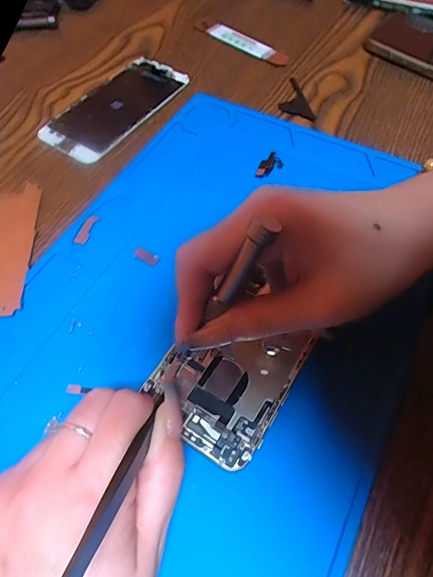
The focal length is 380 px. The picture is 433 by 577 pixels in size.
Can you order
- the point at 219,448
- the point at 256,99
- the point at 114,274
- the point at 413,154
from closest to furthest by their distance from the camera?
the point at 219,448 → the point at 114,274 → the point at 413,154 → the point at 256,99

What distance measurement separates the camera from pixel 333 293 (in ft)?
0.50

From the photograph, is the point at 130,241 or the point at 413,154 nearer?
the point at 130,241

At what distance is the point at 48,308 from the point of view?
23.0 cm

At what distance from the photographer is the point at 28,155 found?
30.1 centimetres

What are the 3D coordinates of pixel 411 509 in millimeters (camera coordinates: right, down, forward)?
(92, 105, 178)

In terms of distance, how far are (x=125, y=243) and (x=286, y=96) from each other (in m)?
0.20

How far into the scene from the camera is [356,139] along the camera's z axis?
309 mm

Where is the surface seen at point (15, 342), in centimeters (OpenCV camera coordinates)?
(-11.6, 3.1, 22.0)

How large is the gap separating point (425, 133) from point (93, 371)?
31.5 centimetres

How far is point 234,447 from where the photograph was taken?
0.19 meters

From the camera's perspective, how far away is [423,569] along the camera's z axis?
0.547ft

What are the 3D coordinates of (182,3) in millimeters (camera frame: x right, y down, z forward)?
(-38, -319, 423)

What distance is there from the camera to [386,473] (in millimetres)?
186

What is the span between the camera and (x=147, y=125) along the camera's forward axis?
1.045 feet

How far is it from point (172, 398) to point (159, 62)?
32.9 centimetres

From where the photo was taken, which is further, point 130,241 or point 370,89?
point 370,89

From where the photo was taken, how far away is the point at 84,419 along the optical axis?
0.503ft

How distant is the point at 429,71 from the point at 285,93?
13.4cm

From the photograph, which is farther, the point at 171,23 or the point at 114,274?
the point at 171,23

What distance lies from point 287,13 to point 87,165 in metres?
0.30

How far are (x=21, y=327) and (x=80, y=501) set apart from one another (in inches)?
5.07

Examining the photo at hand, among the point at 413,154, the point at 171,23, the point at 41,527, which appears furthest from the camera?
the point at 171,23
